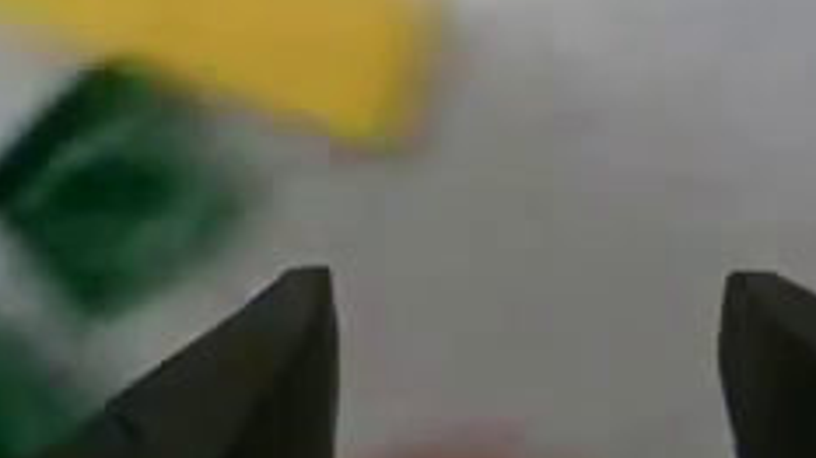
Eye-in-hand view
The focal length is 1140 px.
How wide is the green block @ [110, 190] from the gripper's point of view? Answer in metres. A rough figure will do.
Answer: 0.04 metres.
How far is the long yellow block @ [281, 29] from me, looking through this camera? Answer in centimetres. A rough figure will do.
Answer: 18 centimetres.
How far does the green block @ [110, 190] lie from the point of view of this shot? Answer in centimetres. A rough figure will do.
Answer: 19 centimetres.
